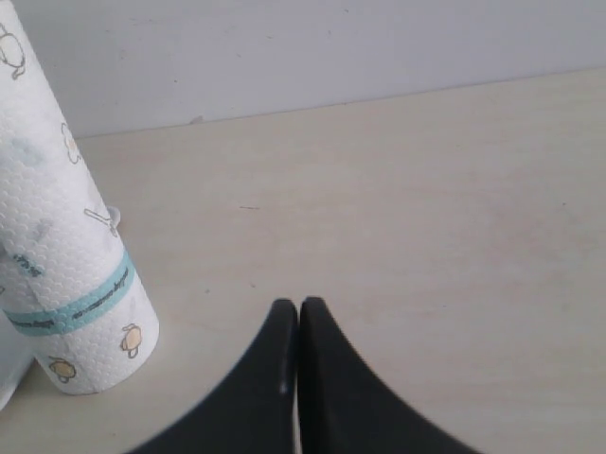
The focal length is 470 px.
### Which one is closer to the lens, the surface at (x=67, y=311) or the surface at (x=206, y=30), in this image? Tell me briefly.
The nearer one is the surface at (x=67, y=311).

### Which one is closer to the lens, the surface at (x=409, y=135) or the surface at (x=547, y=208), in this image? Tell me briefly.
The nearer one is the surface at (x=547, y=208).

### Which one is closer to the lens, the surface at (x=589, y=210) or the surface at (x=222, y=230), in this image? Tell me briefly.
The nearer one is the surface at (x=589, y=210).

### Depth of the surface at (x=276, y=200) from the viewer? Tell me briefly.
The surface at (x=276, y=200) sits about 0.500 m away.

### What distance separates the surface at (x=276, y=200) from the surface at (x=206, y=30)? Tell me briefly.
The distance is about 0.286 m.

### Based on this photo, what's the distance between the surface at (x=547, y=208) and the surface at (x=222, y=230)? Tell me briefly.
0.304 m or so.

